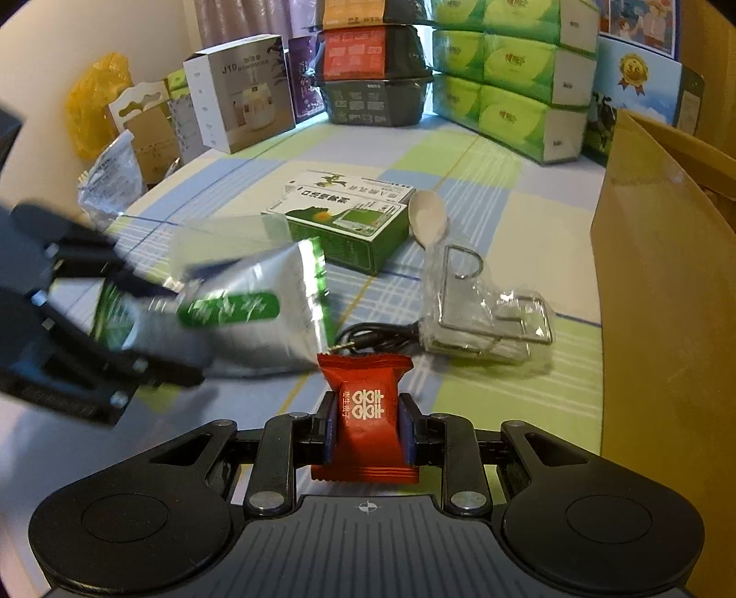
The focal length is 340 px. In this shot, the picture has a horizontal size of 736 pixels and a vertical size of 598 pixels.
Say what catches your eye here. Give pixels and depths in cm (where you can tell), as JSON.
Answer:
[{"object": "bagged wire rack", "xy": [488, 313]}, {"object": "red candy packet", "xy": [367, 410], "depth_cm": 12.8}, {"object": "black cable", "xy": [377, 338]}, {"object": "pale spoon", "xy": [428, 219], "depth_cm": 28.3}]

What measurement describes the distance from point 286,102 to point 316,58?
0.09 meters

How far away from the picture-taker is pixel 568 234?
0.28m

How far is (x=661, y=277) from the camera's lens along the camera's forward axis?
113mm

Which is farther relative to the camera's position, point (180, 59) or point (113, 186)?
point (180, 59)

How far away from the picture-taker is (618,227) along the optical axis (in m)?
0.19

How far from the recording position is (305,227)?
0.857 feet

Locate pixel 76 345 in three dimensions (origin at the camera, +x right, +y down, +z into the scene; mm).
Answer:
(-127, 12, 110)

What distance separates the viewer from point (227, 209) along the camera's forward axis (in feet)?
1.16

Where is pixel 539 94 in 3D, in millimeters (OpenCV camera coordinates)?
(210, -273, 316)

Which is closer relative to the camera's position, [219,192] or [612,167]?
[612,167]

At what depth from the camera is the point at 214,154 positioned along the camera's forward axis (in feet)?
1.64

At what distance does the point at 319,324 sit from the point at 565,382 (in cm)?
15.1

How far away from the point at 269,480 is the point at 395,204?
0.24 metres

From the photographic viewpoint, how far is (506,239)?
0.27 m

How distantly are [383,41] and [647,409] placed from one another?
0.53 m

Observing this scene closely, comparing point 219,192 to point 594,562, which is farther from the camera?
point 219,192

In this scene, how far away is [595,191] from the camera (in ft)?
1.09
